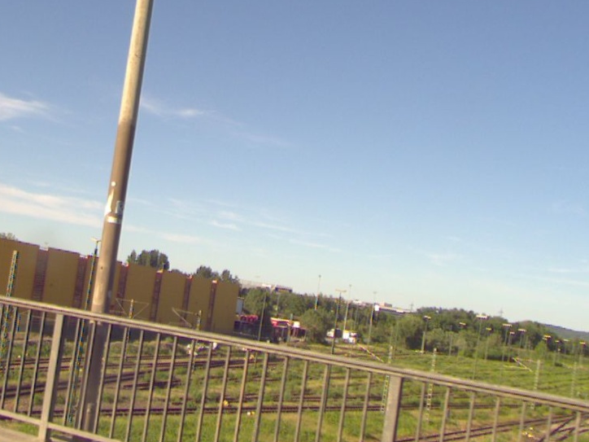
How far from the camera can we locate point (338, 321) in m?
81.0

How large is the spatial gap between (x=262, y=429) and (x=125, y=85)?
5981 centimetres

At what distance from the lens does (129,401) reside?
69114 mm

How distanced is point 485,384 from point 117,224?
2.88 meters

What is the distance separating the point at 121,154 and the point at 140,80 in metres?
0.58

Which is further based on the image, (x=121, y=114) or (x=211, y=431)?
(x=211, y=431)

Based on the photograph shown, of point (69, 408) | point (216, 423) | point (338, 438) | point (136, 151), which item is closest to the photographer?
point (136, 151)

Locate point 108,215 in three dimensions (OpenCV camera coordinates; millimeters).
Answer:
(-1432, -49, 6074)

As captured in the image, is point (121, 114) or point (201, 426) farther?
point (201, 426)

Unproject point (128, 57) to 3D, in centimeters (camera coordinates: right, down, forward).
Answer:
(-127, -121, 606)

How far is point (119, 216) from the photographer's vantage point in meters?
6.09

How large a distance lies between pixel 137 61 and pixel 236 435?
55.3 metres

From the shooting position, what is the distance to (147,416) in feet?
203

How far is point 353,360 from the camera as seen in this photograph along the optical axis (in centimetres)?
508

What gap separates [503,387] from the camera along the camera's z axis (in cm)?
480

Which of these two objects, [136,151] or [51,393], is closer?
[136,151]

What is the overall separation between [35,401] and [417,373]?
58.9 m

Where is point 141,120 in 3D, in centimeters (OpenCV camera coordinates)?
(-122, -77, 631)

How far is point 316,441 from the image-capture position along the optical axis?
64.8 metres

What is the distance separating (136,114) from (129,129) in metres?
0.12

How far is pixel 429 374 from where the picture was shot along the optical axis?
4.91 metres

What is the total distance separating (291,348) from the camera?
522cm

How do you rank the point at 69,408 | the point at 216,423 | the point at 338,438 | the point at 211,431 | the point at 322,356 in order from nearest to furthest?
the point at 322,356
the point at 69,408
the point at 211,431
the point at 216,423
the point at 338,438
